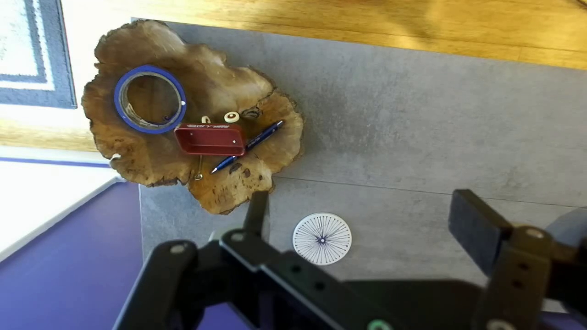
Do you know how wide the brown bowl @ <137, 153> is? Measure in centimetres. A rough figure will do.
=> 30 cm
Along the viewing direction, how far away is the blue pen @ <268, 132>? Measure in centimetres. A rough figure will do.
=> 50 cm
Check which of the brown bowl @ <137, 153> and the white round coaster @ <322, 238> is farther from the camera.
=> the white round coaster
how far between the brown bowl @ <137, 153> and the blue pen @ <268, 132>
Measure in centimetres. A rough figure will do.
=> 20 cm
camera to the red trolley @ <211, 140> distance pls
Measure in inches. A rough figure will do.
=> 19 in
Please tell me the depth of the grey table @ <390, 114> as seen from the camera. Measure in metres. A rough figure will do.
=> 0.53 m
